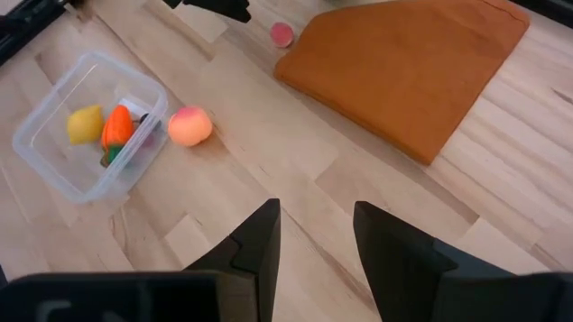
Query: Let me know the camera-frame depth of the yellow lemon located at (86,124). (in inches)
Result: Estimated at 15.8 in.
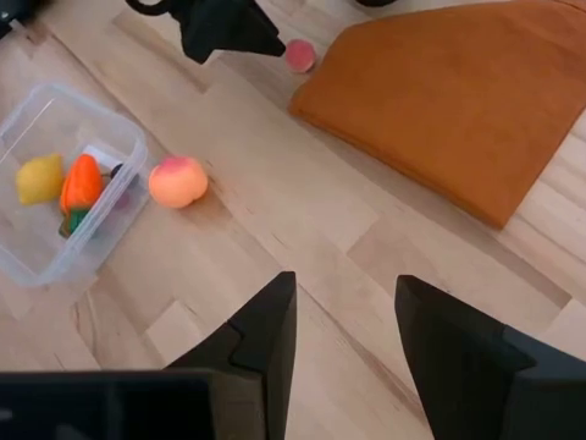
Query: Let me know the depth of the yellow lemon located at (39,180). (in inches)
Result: Estimated at 16.3 in.
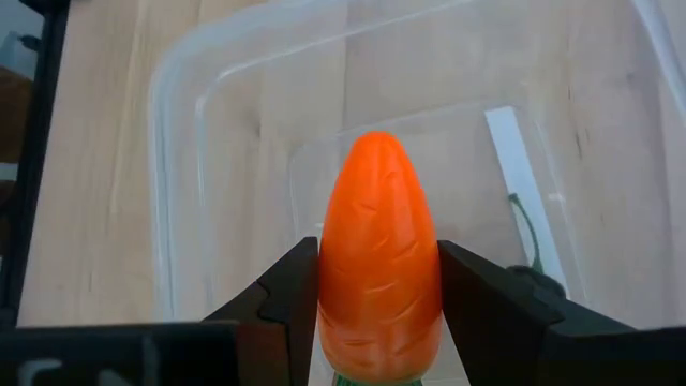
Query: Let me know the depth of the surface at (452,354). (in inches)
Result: Estimated at 5.8 in.
